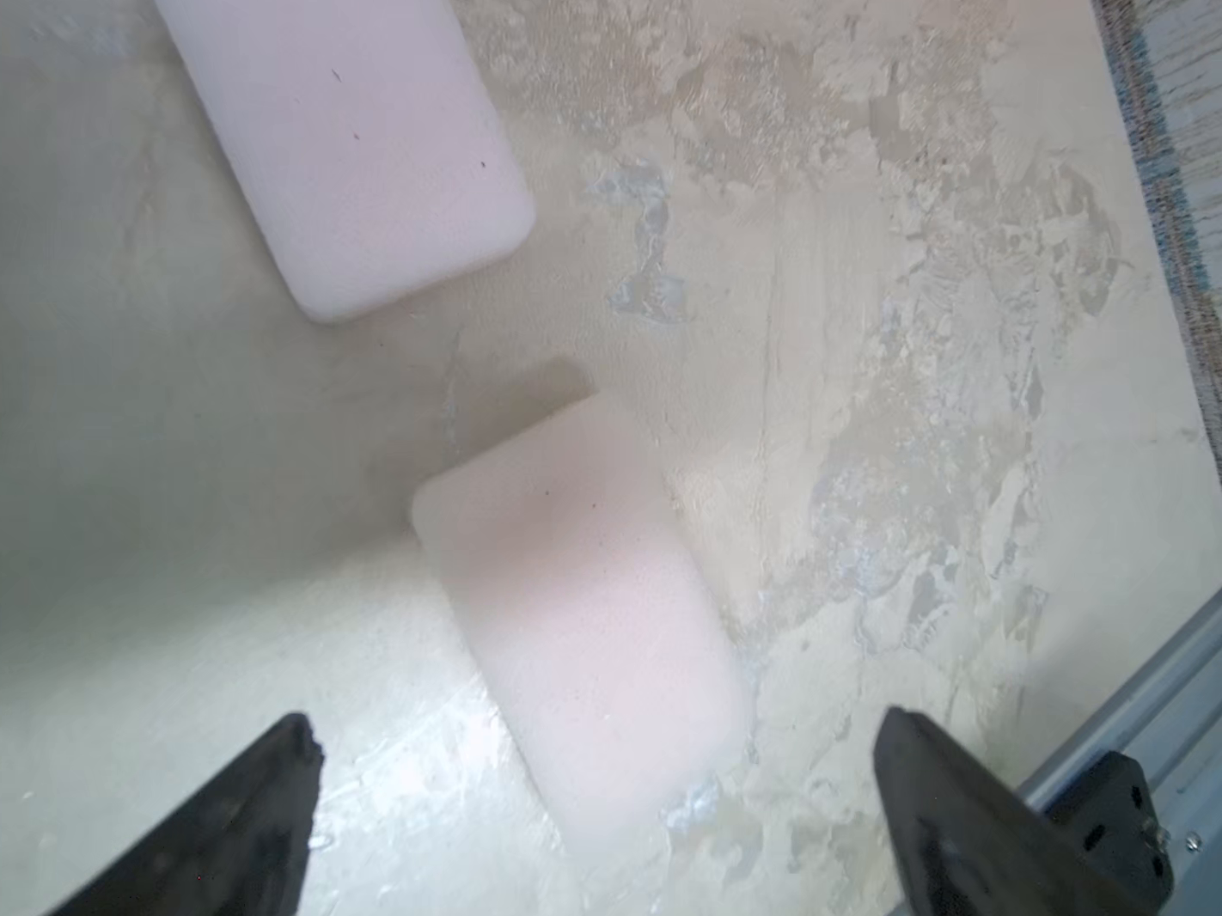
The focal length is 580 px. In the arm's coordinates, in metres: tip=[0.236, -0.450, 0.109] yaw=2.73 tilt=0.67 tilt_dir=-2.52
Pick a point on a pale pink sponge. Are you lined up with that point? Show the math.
Pale pink sponge: pixel (586, 622)
Where the gripper would land if lowered straight down: (514, 640)
Gap right in the picture ≈ 0.019 m
Gap up in the picture ≈ 0.003 m
Picture right, in the arm's axes = (cos(yaw), sin(yaw)) = (cos(2.73), sin(2.73)) = (-0.916, 0.400)
Picture up, in the arm's axes = (-sin(yaw), cos(yaw)) = (-0.400, -0.916)
Move = gap right × picture right + gap up × picture up = 0.019 × (-0.916, 0.400) + 0.003 × (-0.400, -0.916) = (-0.019, 0.005) m
Target = tip + move = (0.236, -0.450) + (-0.019, 0.005) = (0.217, -0.445) m
Distance to move = √((-0.019)² + 0.005²) = 0.01965 m
Lined up (within 0.02 m)? 0.01965 < 0.02, so yes
